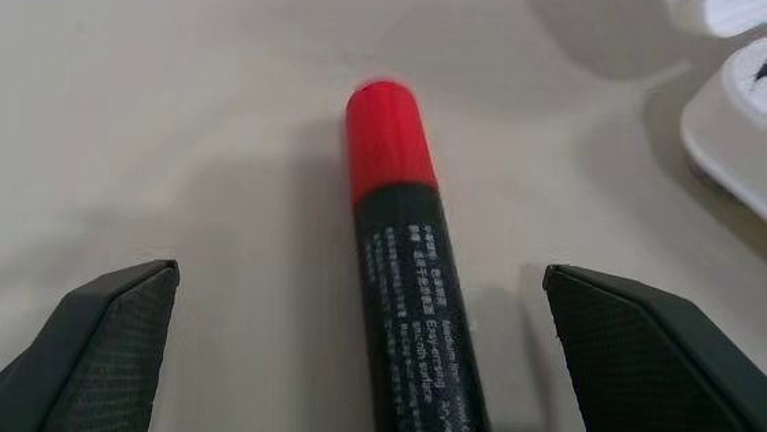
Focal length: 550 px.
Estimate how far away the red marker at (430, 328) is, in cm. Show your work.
Actual size ≈ 1.8 cm
Opposite edges: (366, 339), (468, 323)
Size in pixels = √((468 - 366)² + (339 - 323)²) = 103 px
Distance = focal length · actual size / size in pixels = 550 · 1.8 / 103 = 9.6 cm
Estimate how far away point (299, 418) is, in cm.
10.1
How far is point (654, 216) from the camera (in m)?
0.120
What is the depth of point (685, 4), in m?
0.111
